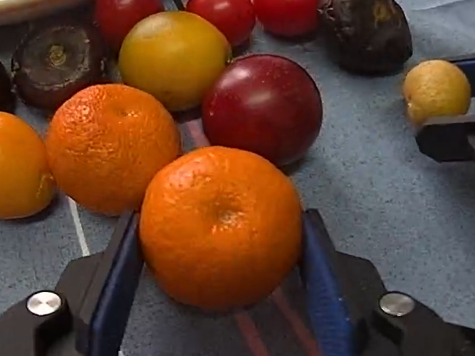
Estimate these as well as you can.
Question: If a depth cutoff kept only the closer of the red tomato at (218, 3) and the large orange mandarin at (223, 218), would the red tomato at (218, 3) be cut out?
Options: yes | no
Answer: yes

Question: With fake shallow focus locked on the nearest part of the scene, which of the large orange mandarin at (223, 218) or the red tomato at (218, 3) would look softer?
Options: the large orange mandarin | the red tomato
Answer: the red tomato

